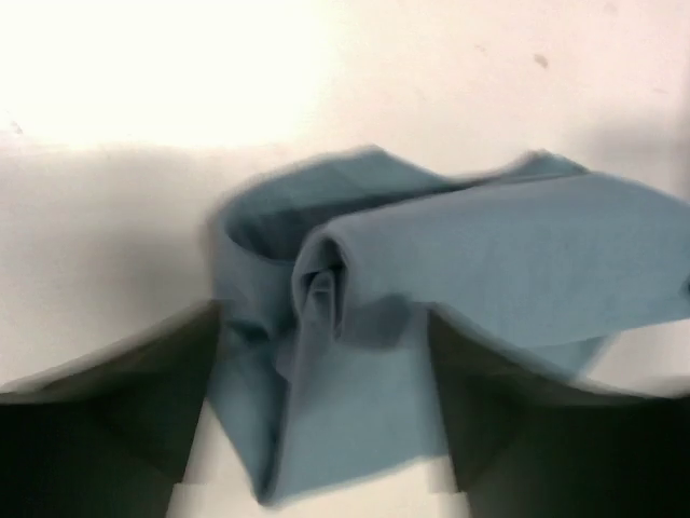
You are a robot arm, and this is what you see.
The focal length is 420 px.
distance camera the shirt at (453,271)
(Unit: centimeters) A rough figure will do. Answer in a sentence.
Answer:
The photo places the shirt at (453,271) at a depth of 18 cm.
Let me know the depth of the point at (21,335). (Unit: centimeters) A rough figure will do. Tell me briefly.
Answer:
The point at (21,335) is at a depth of 20 cm.
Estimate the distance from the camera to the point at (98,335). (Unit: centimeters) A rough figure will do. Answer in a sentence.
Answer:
The distance between the lens and the point at (98,335) is 22 cm.
